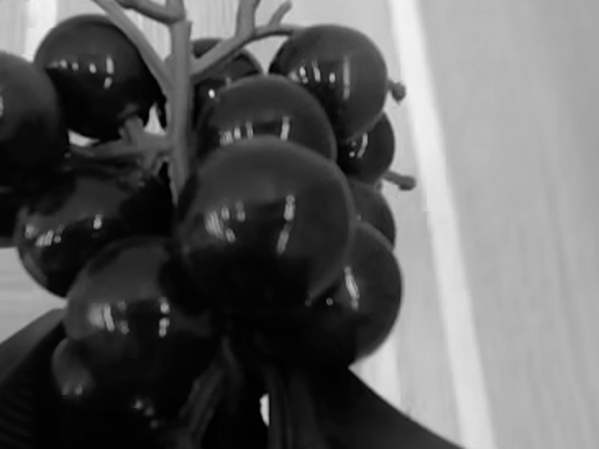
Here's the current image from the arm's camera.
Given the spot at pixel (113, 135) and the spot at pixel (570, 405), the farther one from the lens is the spot at pixel (570, 405).
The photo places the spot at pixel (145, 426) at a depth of 9.2 cm.
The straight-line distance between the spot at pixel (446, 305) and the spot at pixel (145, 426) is 20.7 cm.
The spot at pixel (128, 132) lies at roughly 10.4 cm from the camera.
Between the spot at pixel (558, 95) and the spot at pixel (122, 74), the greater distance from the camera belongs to the spot at pixel (558, 95).
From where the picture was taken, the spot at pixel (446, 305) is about 28.1 cm away.
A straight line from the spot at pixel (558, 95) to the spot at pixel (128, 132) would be 28.2 cm long.
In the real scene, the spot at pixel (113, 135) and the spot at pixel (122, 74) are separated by 1.1 cm, point to point.
